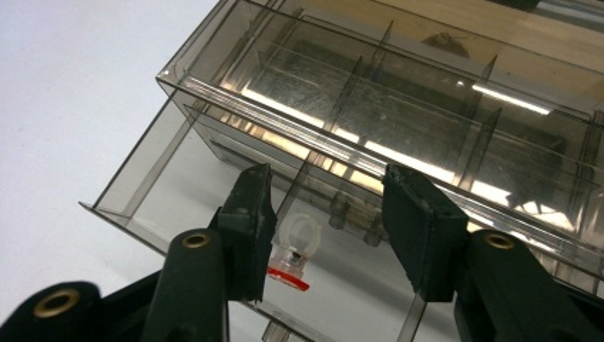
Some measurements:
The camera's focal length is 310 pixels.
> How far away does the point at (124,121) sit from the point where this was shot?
about 26 cm
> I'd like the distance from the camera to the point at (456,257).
about 7 cm
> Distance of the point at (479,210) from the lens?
about 10 cm
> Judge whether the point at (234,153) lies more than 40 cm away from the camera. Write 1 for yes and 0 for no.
0
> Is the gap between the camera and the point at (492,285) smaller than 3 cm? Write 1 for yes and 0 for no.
0
